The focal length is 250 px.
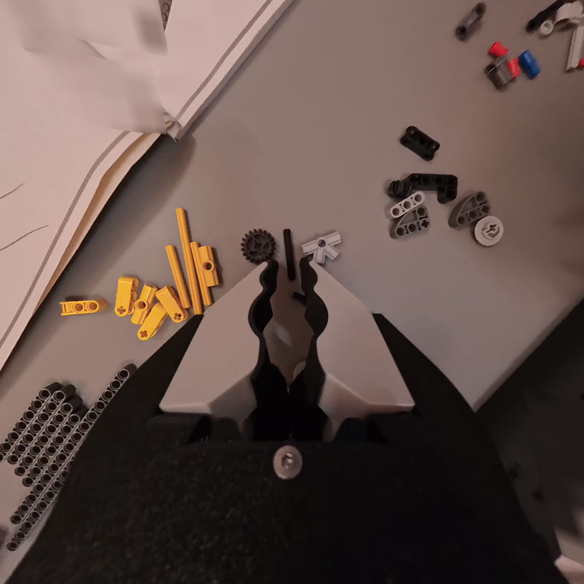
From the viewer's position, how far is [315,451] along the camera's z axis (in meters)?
0.051

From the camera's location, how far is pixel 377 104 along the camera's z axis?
151 millimetres

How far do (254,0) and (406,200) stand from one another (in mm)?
143

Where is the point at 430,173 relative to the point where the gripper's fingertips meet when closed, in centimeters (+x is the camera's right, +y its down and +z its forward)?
(8.9, -6.1, 0.4)

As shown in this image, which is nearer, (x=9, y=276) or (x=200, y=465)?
(x=200, y=465)

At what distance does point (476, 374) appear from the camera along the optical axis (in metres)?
0.169

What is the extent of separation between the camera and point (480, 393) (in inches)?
6.69

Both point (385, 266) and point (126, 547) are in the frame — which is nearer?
point (126, 547)

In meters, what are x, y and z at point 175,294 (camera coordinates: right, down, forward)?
(-0.072, 0.001, 0.152)

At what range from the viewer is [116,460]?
0.175 feet

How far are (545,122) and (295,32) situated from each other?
0.552 ft

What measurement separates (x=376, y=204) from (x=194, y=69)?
0.131 m

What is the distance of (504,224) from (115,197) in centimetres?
24.6

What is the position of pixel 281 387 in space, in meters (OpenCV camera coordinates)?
(-0.007, 0.063, 0.160)

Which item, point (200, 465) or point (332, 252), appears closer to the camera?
point (200, 465)

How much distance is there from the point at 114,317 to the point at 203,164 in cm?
10.9

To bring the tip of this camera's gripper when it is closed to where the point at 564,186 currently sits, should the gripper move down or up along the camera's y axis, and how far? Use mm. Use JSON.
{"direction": "up", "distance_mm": 55}

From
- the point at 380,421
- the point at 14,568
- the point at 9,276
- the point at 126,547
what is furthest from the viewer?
the point at 14,568

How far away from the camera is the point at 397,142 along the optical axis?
154 mm

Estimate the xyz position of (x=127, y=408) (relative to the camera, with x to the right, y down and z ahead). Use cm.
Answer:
(-4.2, 3.0, 6.3)

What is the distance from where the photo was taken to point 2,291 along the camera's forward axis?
0.448 feet

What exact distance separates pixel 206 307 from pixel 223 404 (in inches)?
3.90

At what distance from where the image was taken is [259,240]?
0.490 feet

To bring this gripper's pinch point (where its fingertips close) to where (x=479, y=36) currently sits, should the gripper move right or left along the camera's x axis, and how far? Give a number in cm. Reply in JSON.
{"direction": "right", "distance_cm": 11.6}

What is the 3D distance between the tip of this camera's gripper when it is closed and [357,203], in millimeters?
59

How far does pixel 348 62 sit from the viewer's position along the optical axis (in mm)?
148

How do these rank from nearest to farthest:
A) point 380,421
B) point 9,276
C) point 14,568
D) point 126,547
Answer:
point 126,547, point 380,421, point 9,276, point 14,568
